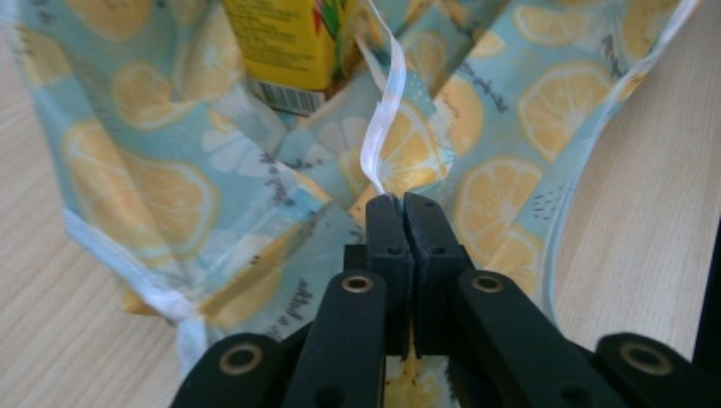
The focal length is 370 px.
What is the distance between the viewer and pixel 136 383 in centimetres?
14.6

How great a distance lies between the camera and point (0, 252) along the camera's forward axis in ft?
0.565

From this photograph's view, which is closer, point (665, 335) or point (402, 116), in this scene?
point (402, 116)

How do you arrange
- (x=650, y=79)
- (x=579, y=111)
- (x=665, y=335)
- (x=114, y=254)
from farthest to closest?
(x=650, y=79), (x=579, y=111), (x=665, y=335), (x=114, y=254)

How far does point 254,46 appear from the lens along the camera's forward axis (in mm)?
162

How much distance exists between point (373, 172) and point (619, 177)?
0.142 meters

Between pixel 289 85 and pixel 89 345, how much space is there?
14.3 centimetres

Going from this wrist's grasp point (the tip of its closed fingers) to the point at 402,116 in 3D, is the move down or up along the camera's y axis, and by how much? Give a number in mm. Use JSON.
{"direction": "up", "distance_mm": 35}

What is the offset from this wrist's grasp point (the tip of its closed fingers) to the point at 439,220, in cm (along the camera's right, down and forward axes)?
(1.0, -0.4, -2.4)

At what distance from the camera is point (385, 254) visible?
7.8 centimetres

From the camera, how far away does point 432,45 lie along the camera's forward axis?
0.194m

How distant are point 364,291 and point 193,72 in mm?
154

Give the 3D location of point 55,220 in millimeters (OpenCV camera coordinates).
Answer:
(-149, 8, 179)

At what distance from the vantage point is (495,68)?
17.4cm

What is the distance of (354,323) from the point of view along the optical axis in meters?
0.060

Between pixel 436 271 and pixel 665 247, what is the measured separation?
5.88 inches

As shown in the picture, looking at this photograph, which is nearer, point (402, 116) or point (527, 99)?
point (402, 116)

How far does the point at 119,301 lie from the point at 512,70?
20.7 centimetres

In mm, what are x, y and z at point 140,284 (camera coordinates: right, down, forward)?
(-61, 22, 101)

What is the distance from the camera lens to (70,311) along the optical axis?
0.159m

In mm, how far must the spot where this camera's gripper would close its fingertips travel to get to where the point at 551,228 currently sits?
66

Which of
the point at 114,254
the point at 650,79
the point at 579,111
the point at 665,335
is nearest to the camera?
the point at 114,254

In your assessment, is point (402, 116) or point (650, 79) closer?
point (402, 116)

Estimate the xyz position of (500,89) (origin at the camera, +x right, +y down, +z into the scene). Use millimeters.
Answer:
(65, -54, 172)

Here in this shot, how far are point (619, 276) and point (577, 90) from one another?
8.7cm

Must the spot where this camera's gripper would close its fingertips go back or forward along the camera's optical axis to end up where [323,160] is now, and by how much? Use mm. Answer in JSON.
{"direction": "forward", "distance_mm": 62}

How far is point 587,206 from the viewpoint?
17.4cm
